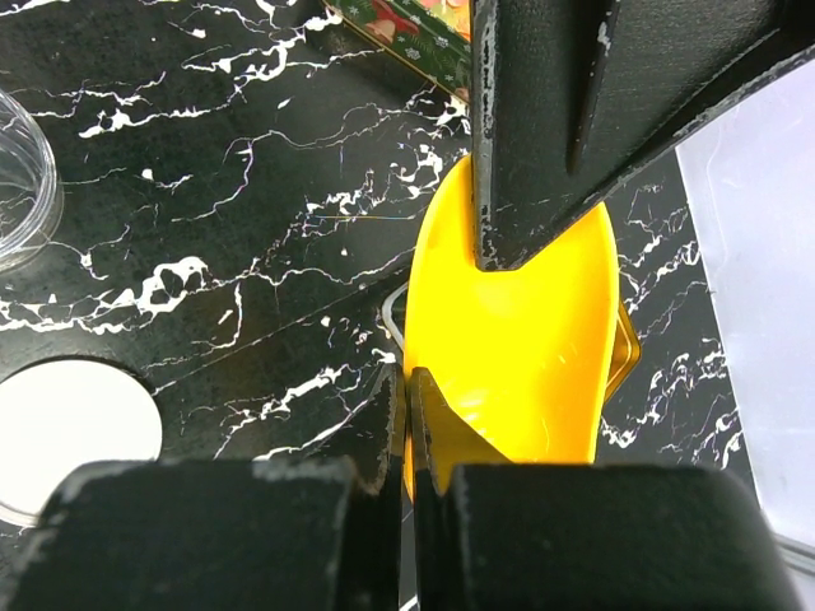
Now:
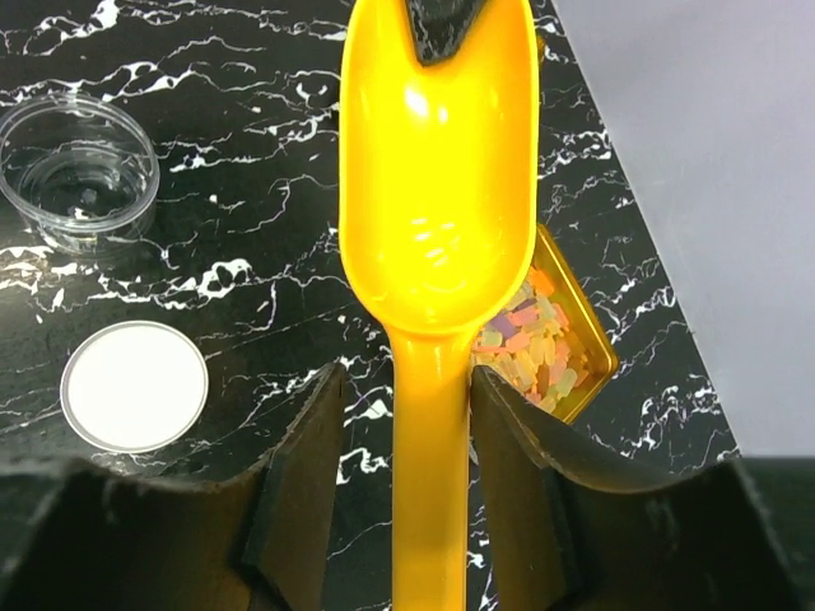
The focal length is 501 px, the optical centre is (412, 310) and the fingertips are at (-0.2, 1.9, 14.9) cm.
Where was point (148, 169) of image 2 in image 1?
[36, 161]
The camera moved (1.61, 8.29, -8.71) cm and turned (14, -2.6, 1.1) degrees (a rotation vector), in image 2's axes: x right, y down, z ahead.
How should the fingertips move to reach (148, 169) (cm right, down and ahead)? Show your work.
In image 1: (36, 161)
Lens distortion: small
Without the rotation = (36, 161) rotated by (-14, 2.6, -1.1) degrees = (82, 297)
Shift in y = 297 − 169 = 128 px
Pixels from centre = 297 − 310 = -13 px
Depth = (focal length × move down − pixels from centre × move ahead) ÷ shift = (501 × 8.29 − (-13) × (-8.71)) ÷ 128 = (4153.29 − 113.23) ÷ 128 = 4040.06 ÷ 128 = 31.6 cm
Right of the camera ≈ -16.9 cm
Down from the camera ≈ -9.0 cm
From the fingertips = (right, down, depth) − fingertips = (-16.9, -9.0, 31.6) − (-0.2, 1.9, 14.9) = (-16.7, -10.9, 16.7) cm
Between the fingers? no
